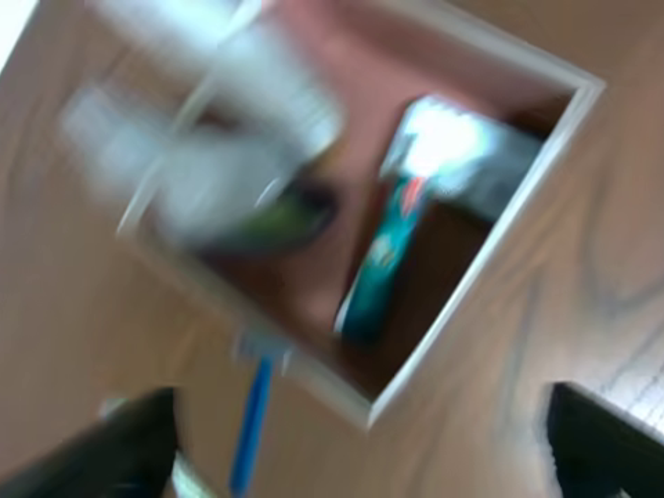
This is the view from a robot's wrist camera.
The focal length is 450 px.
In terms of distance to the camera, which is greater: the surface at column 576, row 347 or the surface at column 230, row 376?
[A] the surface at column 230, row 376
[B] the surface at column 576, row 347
A
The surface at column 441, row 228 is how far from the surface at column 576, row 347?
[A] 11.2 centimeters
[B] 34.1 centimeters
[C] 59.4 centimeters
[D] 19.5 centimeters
A
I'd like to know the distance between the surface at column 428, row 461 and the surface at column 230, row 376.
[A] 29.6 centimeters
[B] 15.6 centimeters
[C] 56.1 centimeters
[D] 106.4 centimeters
B
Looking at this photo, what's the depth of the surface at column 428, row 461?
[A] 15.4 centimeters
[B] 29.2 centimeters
B
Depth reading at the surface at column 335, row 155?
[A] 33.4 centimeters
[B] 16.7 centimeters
A
